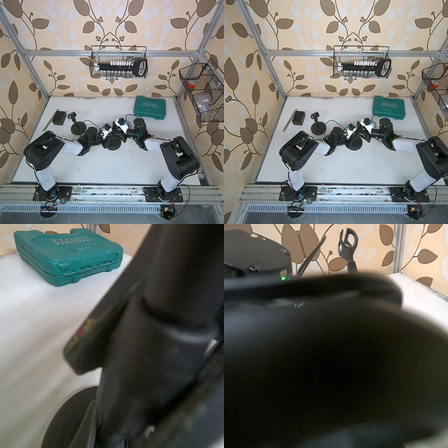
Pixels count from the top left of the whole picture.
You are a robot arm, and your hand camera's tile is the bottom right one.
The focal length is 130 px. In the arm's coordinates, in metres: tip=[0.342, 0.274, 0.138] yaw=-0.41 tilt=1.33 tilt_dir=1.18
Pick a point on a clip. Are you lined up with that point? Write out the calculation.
Clip: at (348, 245)
Going straight down, the gripper lands at: (361, 446)
Error right in the picture ≈ -0.010 m
Error up in the picture ≈ 0.277 m
Picture right, in the arm's axes = (cos(yaw), sin(yaw)) = (cos(-0.41), sin(-0.41)) = (0.917, -0.399)
Picture up, in the arm's axes = (-sin(yaw), cos(yaw)) = (0.399, 0.917)
Move = error right * picture right + error up * picture up = -0.010 * (0.917, -0.399) + 0.277 * (0.399, 0.917) = (0.101, 0.258) m
New position = tip + move = (0.342, 0.274) + (0.101, 0.258) = (0.443, 0.532) m
Distance to move = sqrt(0.101^2 + 0.258^2) = 0.277 m
Lined up (within 0.02 m)? 0.277 >= 0.02, so no
